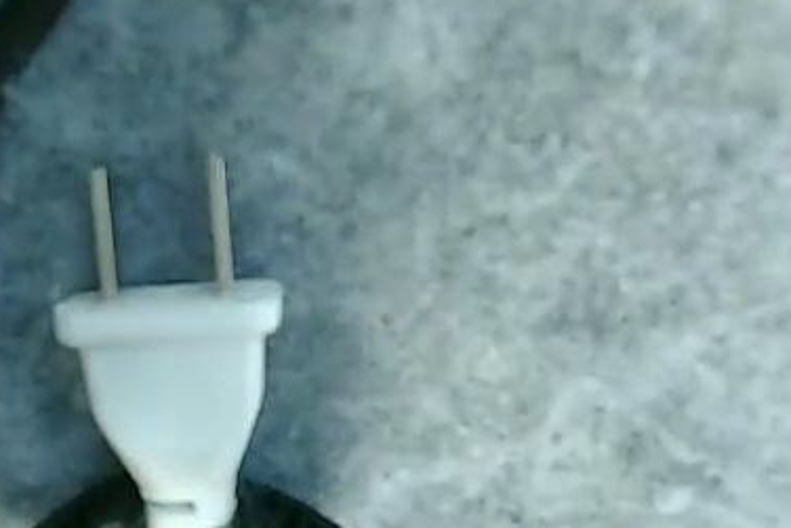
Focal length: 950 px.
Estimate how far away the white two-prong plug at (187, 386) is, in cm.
11.5
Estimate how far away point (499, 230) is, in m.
0.12
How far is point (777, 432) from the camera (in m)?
0.13
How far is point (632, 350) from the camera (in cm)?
12.1
